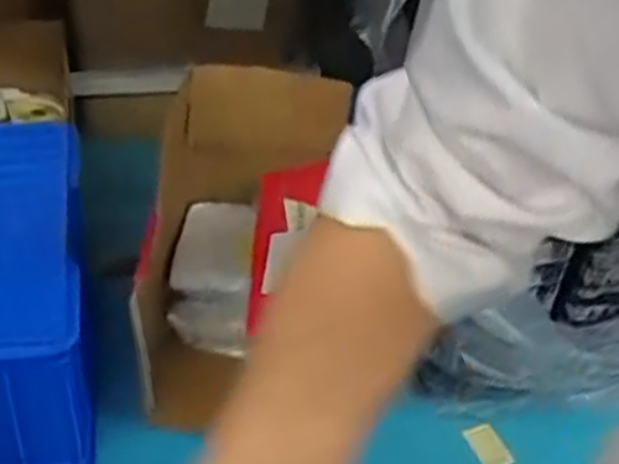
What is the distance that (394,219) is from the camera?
34.7cm

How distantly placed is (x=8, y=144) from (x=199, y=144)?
0.258 meters

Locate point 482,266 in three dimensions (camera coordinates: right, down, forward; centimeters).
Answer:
(7.3, 1.5, 36.6)

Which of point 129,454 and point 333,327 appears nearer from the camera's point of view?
point 333,327

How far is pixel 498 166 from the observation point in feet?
1.030

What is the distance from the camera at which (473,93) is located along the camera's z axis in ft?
0.983

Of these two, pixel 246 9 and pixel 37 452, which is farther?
pixel 246 9

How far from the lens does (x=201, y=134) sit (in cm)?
110.2

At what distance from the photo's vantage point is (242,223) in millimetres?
1151

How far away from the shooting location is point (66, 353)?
840 mm

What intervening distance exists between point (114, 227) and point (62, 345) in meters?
0.757

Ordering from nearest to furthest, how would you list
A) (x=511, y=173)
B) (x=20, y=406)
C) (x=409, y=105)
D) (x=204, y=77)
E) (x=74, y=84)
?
(x=511, y=173) < (x=409, y=105) < (x=20, y=406) < (x=204, y=77) < (x=74, y=84)

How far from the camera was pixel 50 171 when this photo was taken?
0.990 m

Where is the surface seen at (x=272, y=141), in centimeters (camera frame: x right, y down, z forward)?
(-5.5, -12.7, 117.9)

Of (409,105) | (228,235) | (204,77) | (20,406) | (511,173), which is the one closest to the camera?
(511,173)

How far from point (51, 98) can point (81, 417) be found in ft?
2.038

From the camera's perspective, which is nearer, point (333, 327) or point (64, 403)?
point (333, 327)

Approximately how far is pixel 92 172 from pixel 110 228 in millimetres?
169

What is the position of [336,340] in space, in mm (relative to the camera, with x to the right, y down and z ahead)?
(10, 42, 320)

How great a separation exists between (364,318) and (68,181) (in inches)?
29.75

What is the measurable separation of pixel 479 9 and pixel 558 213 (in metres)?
0.079

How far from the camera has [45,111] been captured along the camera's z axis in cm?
127.4

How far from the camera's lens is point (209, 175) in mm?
1190
